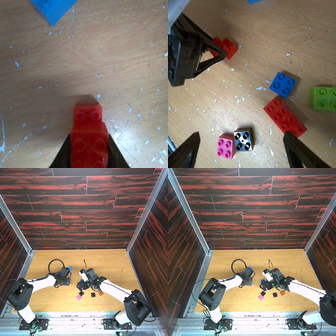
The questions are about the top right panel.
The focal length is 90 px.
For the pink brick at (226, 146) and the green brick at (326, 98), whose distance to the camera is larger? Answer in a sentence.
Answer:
Between the green brick at (326, 98) and the pink brick at (226, 146), the one that lies farther from the camera is the pink brick.
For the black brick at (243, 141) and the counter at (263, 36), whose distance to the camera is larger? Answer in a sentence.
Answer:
Between the counter at (263, 36) and the black brick at (243, 141), the one that lies farther from the camera is the counter.
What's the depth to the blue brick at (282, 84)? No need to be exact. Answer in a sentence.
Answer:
Along the camera's viewing axis, the blue brick at (282, 84) is 6 inches out.
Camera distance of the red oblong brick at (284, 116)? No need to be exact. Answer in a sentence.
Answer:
The red oblong brick at (284, 116) is at a depth of 6 inches.
